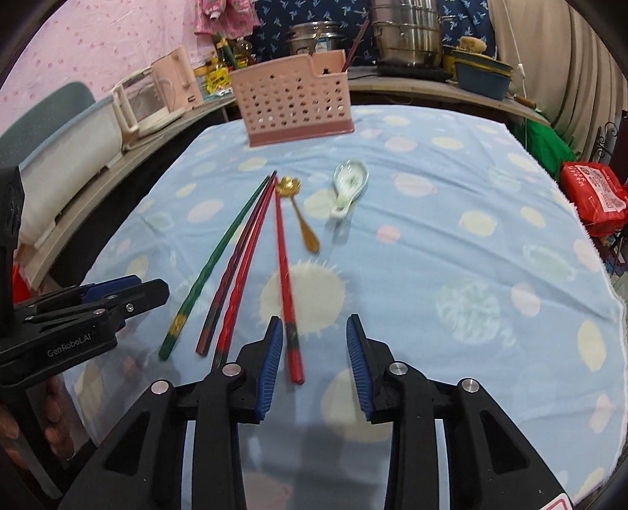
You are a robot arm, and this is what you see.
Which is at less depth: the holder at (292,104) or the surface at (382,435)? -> That's the surface at (382,435).
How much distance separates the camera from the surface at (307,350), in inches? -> I'd say 5.7 in.
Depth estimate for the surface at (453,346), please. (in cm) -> It's about 12.7 cm away.
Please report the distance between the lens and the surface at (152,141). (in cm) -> I'd say 42.2 cm.
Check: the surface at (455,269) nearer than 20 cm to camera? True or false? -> true
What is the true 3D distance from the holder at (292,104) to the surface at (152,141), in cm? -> Straight line: 35.8 cm.
